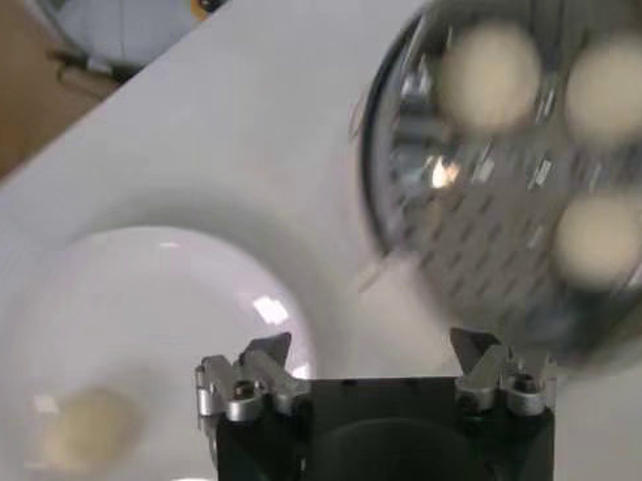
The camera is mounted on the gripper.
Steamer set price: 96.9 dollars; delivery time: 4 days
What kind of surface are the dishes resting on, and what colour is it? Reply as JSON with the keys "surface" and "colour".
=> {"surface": "table", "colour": "white"}
The surface at column 531, row 110 is how far from the camera? Report lengths in mm.
=> 331
Which one is closer to the lens, the lone bun seen at column 88, row 430 or the steamer seen at column 463, row 250, in this image?
=> steamer
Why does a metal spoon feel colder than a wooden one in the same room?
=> Metal conducts heat away from your hand faster than wood does.
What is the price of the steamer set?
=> The steamer set costs 96.9 dollars.
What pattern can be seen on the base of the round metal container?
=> It is covered with rows of small holes or slots.
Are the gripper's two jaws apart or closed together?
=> Apart, with nothing between them
